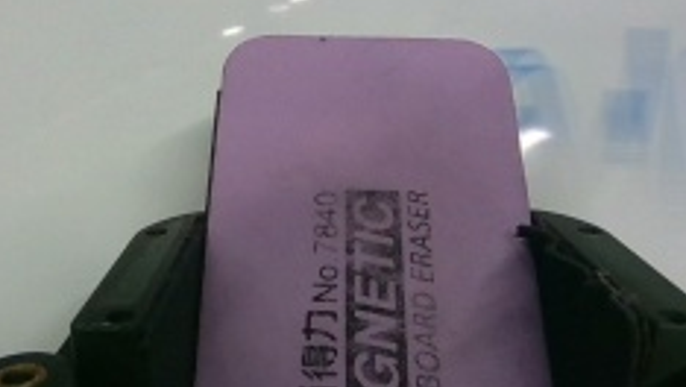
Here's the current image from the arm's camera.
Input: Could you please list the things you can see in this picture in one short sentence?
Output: I can see a purple board eraser, two black gripper jaws and a glossy white surface with blue markings.
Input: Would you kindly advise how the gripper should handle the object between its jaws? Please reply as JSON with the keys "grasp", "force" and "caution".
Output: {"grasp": "hold it by its two long sides", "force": "gentle but firm", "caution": "avoid squeezing hard enough to deform it, and keep it steady so it does not slip"}
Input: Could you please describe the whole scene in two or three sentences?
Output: A purple magnetic board eraser with dark printed lettering sits between the two black jaws of a gripper. Behind it is a smooth, glossy white surface with bright reflections and some blurry blue markings on the right.
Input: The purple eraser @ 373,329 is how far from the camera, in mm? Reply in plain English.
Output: I'd estimate 81 mm.
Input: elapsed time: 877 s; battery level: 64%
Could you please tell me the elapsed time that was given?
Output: 877 s
